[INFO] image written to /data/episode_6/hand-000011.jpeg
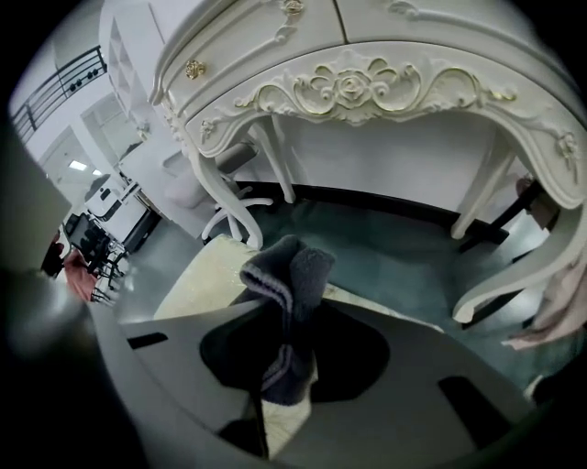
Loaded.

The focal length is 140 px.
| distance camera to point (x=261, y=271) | 3.6 inches |
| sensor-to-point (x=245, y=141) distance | 24.6 inches |
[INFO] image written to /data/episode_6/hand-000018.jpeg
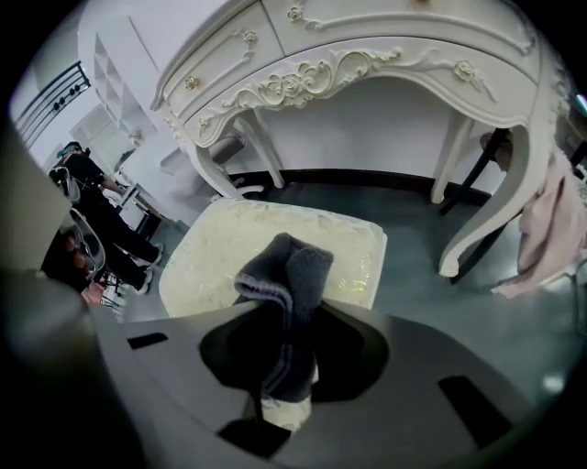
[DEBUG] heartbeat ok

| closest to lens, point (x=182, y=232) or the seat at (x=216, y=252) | the seat at (x=216, y=252) |
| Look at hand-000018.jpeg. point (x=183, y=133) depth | 13.0 inches |
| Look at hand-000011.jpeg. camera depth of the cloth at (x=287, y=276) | 3.7 inches |
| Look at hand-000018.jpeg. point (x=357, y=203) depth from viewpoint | 26.9 inches |
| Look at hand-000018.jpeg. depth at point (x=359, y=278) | 4.7 inches |
